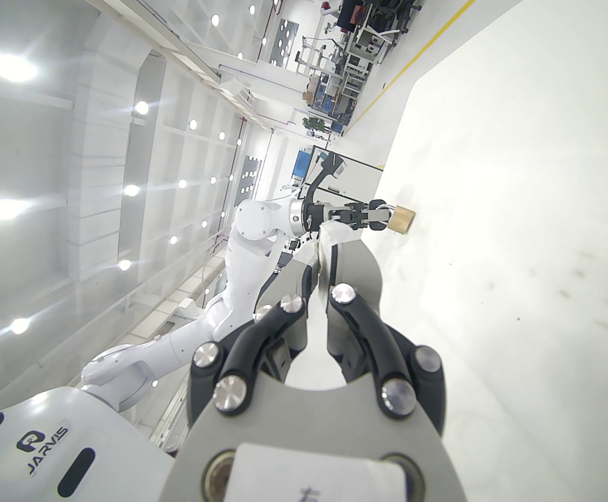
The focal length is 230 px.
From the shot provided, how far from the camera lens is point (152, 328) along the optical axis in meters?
4.78

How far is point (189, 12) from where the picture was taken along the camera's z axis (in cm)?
355.2

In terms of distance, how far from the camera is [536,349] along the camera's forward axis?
0.16 meters

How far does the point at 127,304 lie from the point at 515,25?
227.61 inches

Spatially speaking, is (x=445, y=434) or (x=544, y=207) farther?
(x=445, y=434)

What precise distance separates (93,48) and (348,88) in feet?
17.36

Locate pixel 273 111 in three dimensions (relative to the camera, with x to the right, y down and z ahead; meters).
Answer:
(-0.933, -3.761, 6.525)

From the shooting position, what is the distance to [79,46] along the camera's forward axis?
7.442ft

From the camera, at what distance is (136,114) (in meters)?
3.42

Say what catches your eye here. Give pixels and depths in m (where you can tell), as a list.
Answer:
- key (324, 275)
- lock (403, 219): 0.403 m

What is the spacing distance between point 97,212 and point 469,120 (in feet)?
14.82

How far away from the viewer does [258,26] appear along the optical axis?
18.763 feet

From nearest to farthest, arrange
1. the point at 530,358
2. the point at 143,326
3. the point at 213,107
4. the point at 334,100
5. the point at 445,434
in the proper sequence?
the point at 530,358 < the point at 445,434 < the point at 143,326 < the point at 213,107 < the point at 334,100

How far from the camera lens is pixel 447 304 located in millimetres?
266

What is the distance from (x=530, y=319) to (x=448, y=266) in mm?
117

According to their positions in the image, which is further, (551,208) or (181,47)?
(181,47)

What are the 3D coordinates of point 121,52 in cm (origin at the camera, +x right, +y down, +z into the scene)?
(-252.0, -255.8, 277.7)

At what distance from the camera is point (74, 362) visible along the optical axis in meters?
3.38
